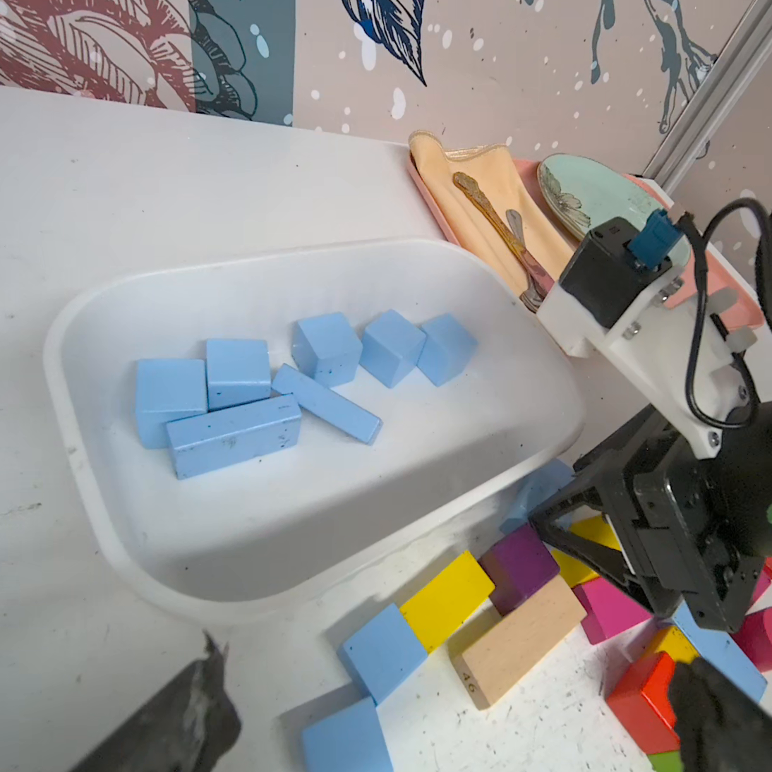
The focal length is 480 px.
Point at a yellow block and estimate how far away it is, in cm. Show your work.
Position in the image: (459, 588)
Opposite edges: (413, 631), (483, 571)
Size in the image = √((483 − 413)² + (631 − 571)²) = 92 px
Physical size ≈ 4.7 cm
Distance = focal length × physical size / size in the image = 480 × 4.7 / 92 = 24.5 cm
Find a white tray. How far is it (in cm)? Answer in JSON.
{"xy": [229, 545], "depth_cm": 22.7}
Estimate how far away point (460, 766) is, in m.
0.211
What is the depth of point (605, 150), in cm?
69.4
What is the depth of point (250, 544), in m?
0.231
